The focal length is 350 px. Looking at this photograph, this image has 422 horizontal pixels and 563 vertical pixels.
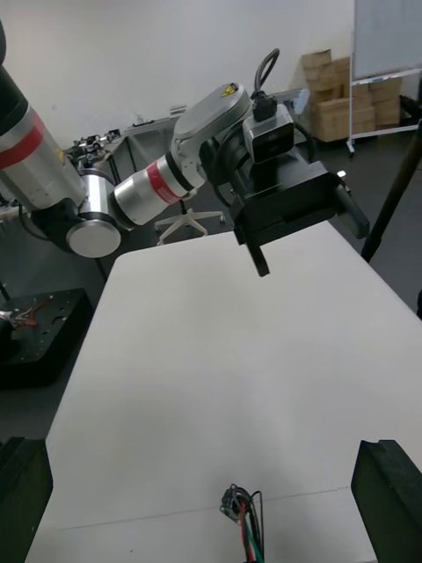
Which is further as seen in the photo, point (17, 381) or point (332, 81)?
point (332, 81)

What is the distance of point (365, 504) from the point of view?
92 millimetres

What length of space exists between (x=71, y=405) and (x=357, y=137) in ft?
16.005

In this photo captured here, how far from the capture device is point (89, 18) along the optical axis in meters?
3.994

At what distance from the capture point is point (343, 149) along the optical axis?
459.0 cm

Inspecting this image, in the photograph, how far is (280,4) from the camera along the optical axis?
157.73 inches

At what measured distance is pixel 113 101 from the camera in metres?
4.456

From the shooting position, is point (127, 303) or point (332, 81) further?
point (332, 81)

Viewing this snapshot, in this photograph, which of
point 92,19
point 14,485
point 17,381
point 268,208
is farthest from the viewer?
point 92,19

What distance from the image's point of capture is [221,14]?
158.67 inches

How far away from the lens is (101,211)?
0.522 meters

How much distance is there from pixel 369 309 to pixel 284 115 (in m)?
0.528

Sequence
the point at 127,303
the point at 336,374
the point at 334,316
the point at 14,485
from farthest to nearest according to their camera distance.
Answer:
the point at 127,303, the point at 334,316, the point at 336,374, the point at 14,485

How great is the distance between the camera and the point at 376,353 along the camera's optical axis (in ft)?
2.053

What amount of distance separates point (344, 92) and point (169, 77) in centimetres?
222.4

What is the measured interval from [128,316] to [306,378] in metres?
0.484

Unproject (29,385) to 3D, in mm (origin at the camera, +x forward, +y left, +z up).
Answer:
(1927, 992, -580)

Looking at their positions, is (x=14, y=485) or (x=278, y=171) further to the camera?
(x=278, y=171)

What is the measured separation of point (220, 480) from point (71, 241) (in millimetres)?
408

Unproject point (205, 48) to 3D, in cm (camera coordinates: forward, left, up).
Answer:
(419.8, 1.0, 286.8)

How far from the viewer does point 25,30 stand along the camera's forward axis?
4034mm

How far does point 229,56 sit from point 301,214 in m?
4.748

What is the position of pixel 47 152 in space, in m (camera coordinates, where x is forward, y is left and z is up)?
(0.436, 0.201, 0.165)
